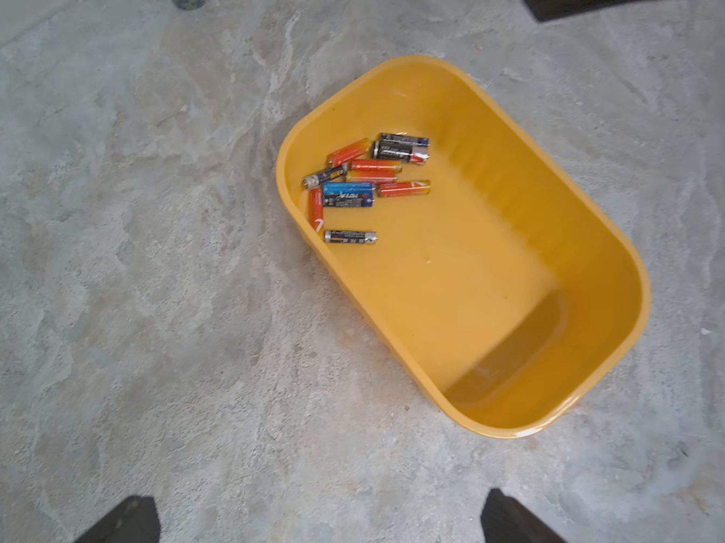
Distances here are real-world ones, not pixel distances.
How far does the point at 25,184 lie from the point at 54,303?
10.7 centimetres

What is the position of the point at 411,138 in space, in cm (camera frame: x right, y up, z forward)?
(3.9, 10.5, 32.8)

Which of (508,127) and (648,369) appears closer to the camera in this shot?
(508,127)

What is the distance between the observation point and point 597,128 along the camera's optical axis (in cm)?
36.5

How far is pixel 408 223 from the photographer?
31.2cm

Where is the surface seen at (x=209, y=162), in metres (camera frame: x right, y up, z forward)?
(-0.135, 0.088, 0.311)

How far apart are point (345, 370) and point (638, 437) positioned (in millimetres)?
222

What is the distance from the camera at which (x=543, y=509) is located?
0.857 feet

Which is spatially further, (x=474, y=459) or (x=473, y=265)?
(x=473, y=265)

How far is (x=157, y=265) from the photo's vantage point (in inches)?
11.04

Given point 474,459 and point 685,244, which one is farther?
point 685,244

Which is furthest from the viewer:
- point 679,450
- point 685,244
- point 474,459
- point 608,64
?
point 608,64

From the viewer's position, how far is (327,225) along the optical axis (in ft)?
0.992

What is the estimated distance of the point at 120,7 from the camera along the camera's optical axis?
34.6cm

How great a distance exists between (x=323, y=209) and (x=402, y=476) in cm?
20.1

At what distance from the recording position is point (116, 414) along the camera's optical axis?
0.244 m

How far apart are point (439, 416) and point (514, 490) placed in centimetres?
6.9

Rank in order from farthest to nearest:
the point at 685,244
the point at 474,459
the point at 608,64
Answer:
the point at 608,64 → the point at 685,244 → the point at 474,459

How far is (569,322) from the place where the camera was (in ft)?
0.949

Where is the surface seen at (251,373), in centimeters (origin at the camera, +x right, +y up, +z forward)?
(-8.5, -7.3, 26.4)

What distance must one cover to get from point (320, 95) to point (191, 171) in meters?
0.134

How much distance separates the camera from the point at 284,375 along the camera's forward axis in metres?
0.267
